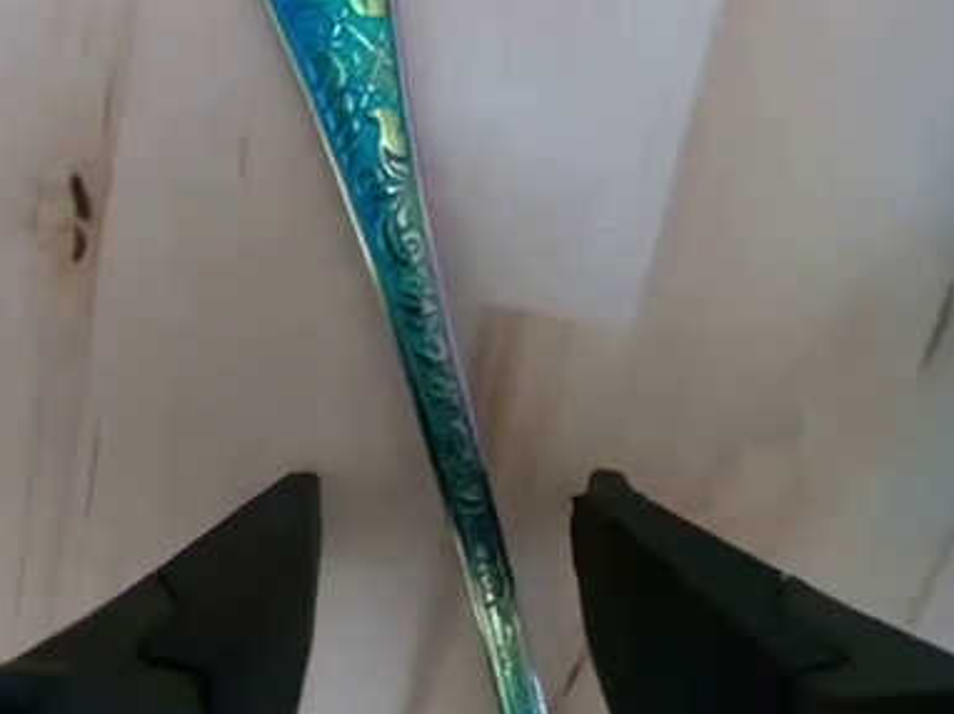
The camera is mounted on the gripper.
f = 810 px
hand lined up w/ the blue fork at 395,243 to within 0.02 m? No
